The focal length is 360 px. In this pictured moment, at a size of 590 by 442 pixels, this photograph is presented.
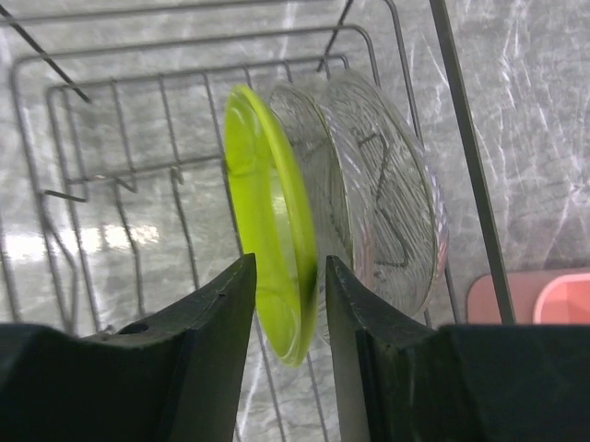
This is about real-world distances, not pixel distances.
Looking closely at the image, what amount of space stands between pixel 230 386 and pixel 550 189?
35.9cm

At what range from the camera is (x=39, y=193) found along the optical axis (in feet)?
0.813

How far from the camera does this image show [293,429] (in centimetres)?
28.0

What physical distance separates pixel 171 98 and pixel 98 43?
6.3cm

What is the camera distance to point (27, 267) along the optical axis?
245 millimetres

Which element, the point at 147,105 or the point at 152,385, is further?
the point at 147,105

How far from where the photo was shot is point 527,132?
0.337 meters

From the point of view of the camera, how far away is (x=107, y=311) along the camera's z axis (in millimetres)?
254

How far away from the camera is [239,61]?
0.281 meters

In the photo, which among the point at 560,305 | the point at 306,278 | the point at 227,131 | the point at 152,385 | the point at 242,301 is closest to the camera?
the point at 152,385

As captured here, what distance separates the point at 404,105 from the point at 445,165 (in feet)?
0.209

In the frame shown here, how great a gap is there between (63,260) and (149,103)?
12.7 cm

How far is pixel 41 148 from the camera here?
249 millimetres

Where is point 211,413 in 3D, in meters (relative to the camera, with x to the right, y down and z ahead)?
(-0.020, 0.043, 0.080)

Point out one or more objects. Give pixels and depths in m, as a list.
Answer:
- green plate (267,212): 0.226 m

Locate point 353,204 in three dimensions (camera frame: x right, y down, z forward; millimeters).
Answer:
(21, -6, 146)

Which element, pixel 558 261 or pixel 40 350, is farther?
pixel 558 261

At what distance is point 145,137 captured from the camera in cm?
26.4
